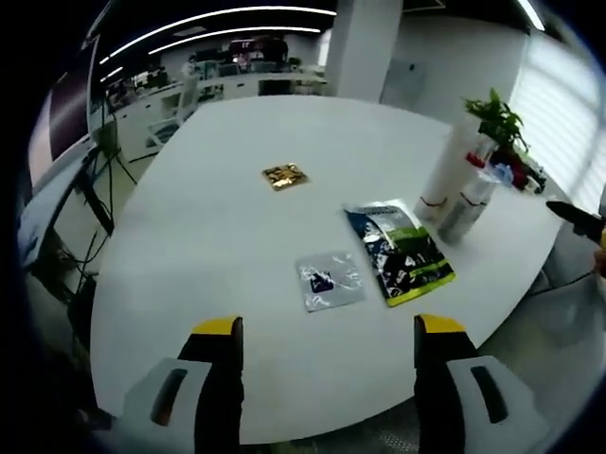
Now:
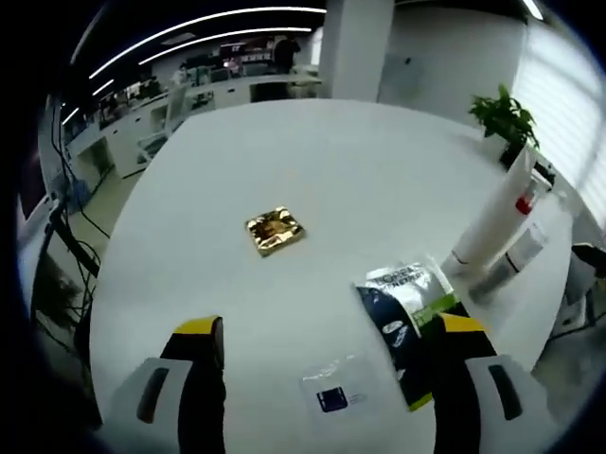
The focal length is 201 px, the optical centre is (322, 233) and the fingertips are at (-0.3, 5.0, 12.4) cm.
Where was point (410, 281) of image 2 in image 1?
[386, 213]
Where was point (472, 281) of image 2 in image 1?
[439, 223]
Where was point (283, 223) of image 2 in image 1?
[292, 172]
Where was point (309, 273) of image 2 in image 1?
[310, 201]
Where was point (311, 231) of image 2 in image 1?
[314, 178]
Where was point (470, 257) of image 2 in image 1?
[433, 200]
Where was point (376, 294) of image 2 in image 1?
[359, 216]
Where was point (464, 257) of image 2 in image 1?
[429, 200]
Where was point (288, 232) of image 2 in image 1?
[296, 178]
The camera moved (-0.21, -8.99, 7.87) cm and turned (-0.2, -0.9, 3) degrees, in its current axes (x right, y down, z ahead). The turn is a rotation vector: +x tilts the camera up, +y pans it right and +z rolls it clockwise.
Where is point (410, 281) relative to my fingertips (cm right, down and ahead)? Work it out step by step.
In image 1: (386, 213)
Lens distortion: too large to triangulate
Estimated depth: about 21.2 cm
Right of the camera: about 10.2 cm
Down from the camera: about 5.6 cm
From the fingertips = (right, down, depth) - fingertips = (10.2, 5.6, 21.2) - (-0.3, 5.0, 12.4) = (10.5, 0.6, 8.8) cm
Would the fingertips close on that exact spot? no
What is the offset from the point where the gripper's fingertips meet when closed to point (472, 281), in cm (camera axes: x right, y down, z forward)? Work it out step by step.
In image 1: (439, 223)
Lens distortion: too large to triangulate
Estimated depth: about 20.2 cm
Right of the camera: about 19.6 cm
Down from the camera: about 6.3 cm
From the fingertips = (right, down, depth) - fingertips = (19.6, 6.3, 20.2) - (-0.3, 5.0, 12.4) = (19.9, 1.3, 7.8) cm
Would the fingertips close on that exact spot? no
